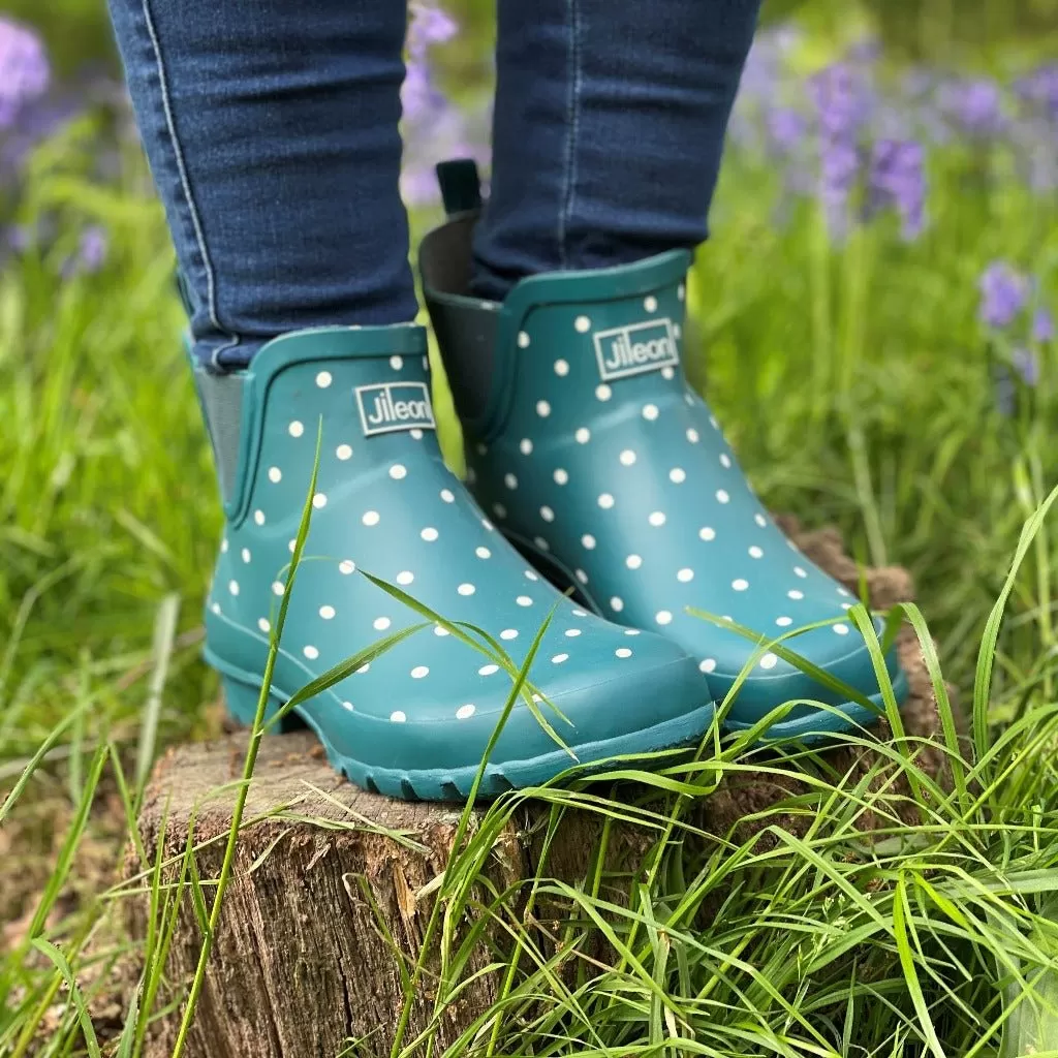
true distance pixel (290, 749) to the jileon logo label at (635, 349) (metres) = 0.239
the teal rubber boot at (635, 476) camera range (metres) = 0.910
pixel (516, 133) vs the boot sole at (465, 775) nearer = boot sole at (465, 775)
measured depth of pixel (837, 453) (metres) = 1.333
